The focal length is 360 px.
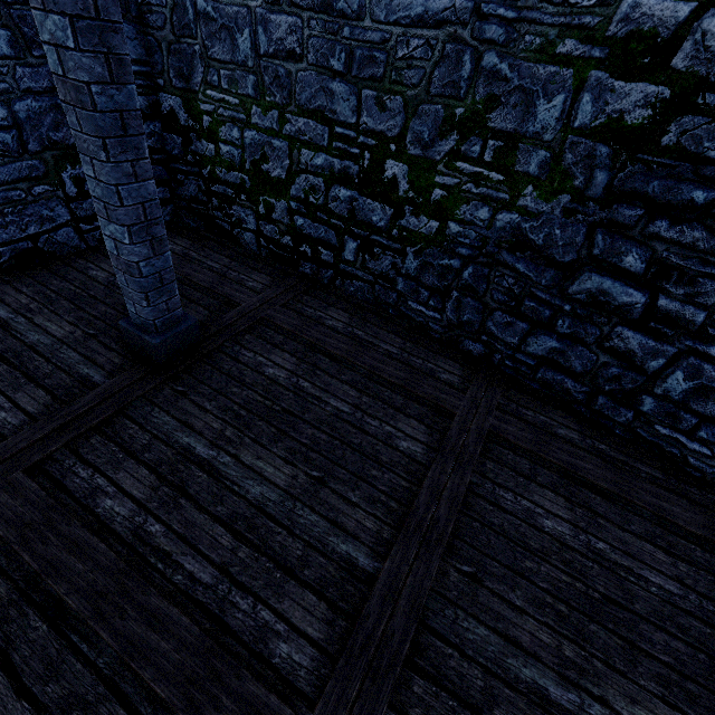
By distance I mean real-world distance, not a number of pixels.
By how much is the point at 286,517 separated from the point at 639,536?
3.02 meters

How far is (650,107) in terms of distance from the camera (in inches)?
112

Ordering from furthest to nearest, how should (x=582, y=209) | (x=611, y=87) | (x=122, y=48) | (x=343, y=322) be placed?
(x=343, y=322)
(x=582, y=209)
(x=611, y=87)
(x=122, y=48)

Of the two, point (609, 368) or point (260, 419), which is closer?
point (260, 419)

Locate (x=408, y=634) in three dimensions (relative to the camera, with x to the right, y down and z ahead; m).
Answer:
(0.33, 1.77, 2.29)

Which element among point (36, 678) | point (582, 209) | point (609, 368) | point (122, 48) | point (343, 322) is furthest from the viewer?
point (343, 322)

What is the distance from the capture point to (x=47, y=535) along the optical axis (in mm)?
2410

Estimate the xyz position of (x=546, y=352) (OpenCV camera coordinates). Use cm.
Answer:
(212, -6, 401)

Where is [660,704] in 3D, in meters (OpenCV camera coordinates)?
(1.90, 2.17, 2.24)

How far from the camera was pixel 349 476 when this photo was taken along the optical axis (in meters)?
3.10

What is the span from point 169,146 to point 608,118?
563cm

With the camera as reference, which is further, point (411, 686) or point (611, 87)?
point (611, 87)

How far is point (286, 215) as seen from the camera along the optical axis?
516cm

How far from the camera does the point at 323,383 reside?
12.8 feet

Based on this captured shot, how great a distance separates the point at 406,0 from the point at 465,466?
4295 millimetres

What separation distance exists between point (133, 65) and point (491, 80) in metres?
4.59

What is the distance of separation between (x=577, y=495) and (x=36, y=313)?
19.6ft

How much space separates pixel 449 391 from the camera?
13.3 ft

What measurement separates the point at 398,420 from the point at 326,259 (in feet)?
8.99

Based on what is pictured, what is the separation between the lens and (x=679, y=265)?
3174 millimetres

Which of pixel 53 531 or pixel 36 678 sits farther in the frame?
pixel 53 531

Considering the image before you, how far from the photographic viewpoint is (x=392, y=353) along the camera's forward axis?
14.6ft

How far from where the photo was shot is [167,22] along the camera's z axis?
14.7 ft
